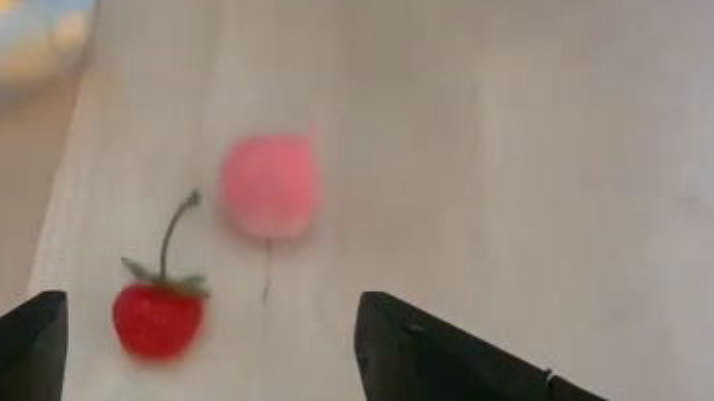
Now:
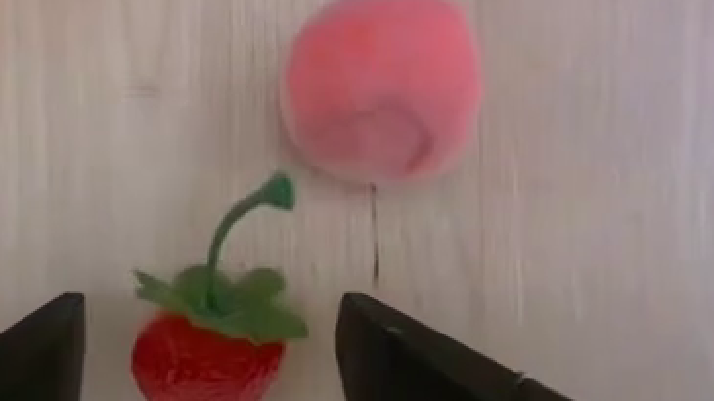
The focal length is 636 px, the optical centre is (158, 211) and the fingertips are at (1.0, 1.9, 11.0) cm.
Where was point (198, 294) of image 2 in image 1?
[155, 268]
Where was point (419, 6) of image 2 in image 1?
[285, 141]
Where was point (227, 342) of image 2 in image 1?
[167, 294]
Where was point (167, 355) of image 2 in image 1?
[133, 308]
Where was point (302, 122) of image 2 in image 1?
[223, 196]
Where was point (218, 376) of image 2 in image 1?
[163, 322]
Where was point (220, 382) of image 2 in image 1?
[164, 326]
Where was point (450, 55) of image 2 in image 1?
[298, 164]
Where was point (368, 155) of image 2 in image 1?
[257, 215]
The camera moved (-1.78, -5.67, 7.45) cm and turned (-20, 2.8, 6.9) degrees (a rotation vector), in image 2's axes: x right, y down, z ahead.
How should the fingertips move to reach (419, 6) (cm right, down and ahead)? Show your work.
Match in image 1: (285, 141)
Lens distortion: small
With the camera's turn undone = (285, 141) rotated by (20, -2.8, -6.9) degrees = (240, -116)
Disparity in x = 240 − 419 = -179 px
Pixels from centre = 240 − 158 = 82 px
Depth = (focal length × move right − pixels from centre × move ahead) / disparity = (636 × (-1.78) − 82 × 7.45) / (-179) = (-1132.08 − 610.9) / (-179) = -1742.98 / (-179) = 9.7 cm
Right of the camera = (x − centre x) × depth / focal length = (419 − 158) × 9.7 / 636 = 4.0 cm
Down from the camera = (y − centre y) × depth / focal length = (6 − 211) × 9.7 / 636 = -3.1 cm
From the fingertips = (right, down, depth) − fingertips = (4.0, -3.1, 9.7) − (1.0, 1.9, 11.0) = (3.0, -5.0, -1.3) cm
Between the fingers? no
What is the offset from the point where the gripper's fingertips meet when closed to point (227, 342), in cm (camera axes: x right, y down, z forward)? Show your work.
Match in image 1: (167, 294)
Lens distortion: small
With the camera's turn undone = (167, 294) rotated by (20, -2.8, -6.9) degrees = (132, 70)
Disparity in y = 70 − 342 = -272 px
Pixels from centre = 70 − 211 = -141 px
Depth = (focal length × move down − pixels from centre × move ahead) / disparity = (636 × (-5.67) − (-141) × 7.45) / (-272) = (-3606.12 − (-1050.45)) / (-272) = -2555.67 / (-272) = 9.4 cm
Right of the camera = (x − centre x) × depth / focal length = (227 − 158) × 9.4 / 636 = 1.0 cm
Down from the camera = (y − centre y) × depth / focal length = (342 − 211) × 9.4 / 636 = 1.9 cm
From the fingertips = (right, down, depth) − fingertips = (1.0, 1.9, 9.4) − (1.0, 1.9, 11.0) = (0.0, 0.0, -1.6) cm
Between the fingers? yes
